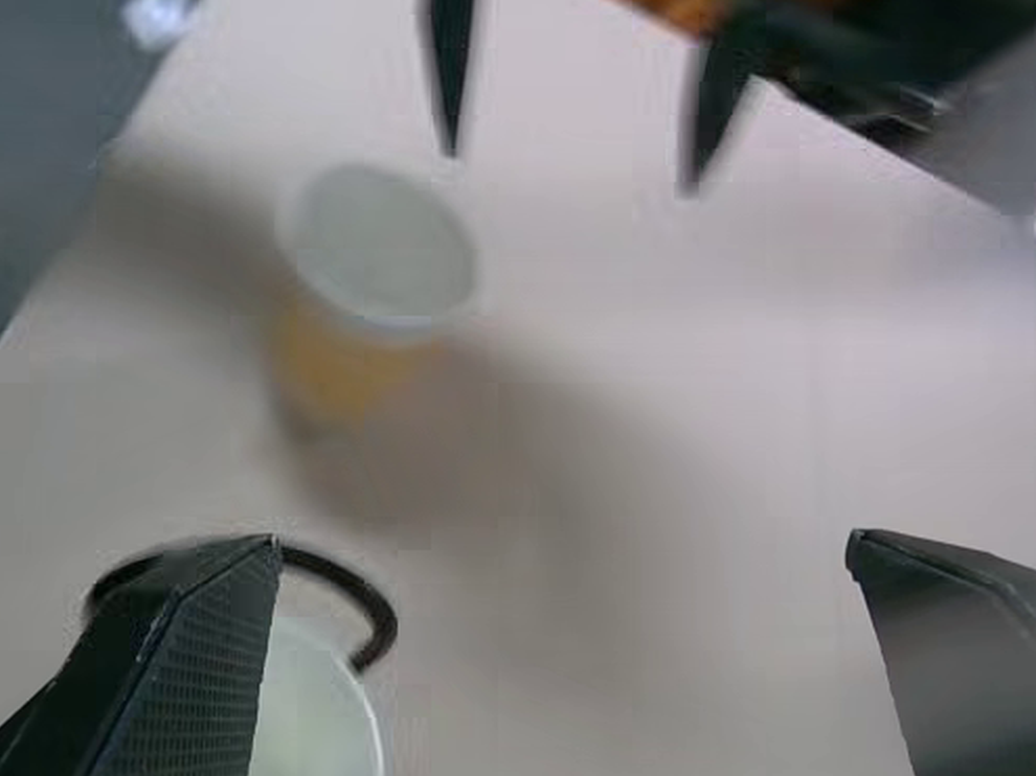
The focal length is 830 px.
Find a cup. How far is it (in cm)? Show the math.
Position in the image: (379, 254)
Opposite edges: (293, 288), (467, 312)
Apparent span = sqrt((467 - 293)**2 + (312 - 288)**2) = 176 px
Real span ~ 6.0 cm
Distance = focal length * real span / apparent span = 830 * 6.0 / 176 = 28.3 cm
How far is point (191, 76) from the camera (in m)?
0.41
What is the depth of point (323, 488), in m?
0.33
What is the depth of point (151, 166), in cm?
37.0
